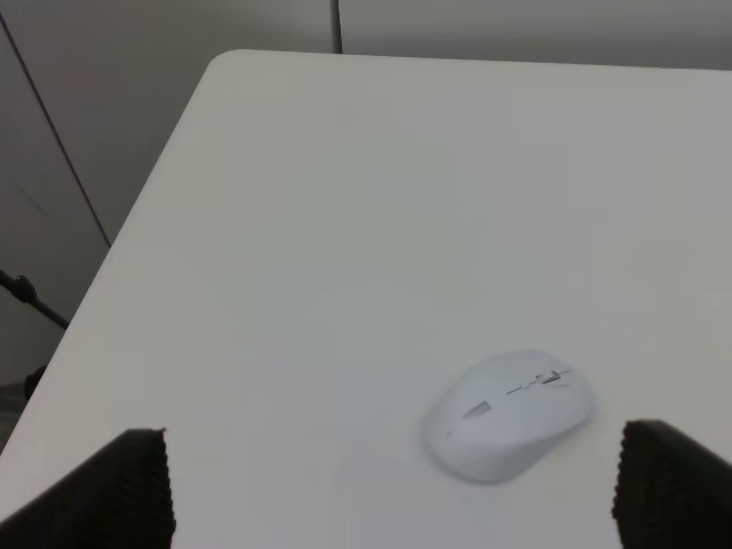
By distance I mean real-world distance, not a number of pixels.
**Question:** For the log: distance between pixel <241, 17> and pixel <353, 315>?
**Answer:** 373 mm.

**Question:** Need depth of pixel <415, 359> from the camera.
**Answer:** 428 mm.

**Question:** More than 500 mm between the camera and the dark stand at <23, 292>? Write 1 for yes and 0 for no.
**Answer:** 1

**Question:** Tell which is farther away: the mouse at <509, 415> or pixel <241, 17>.
**Answer:** Pixel <241, 17>.

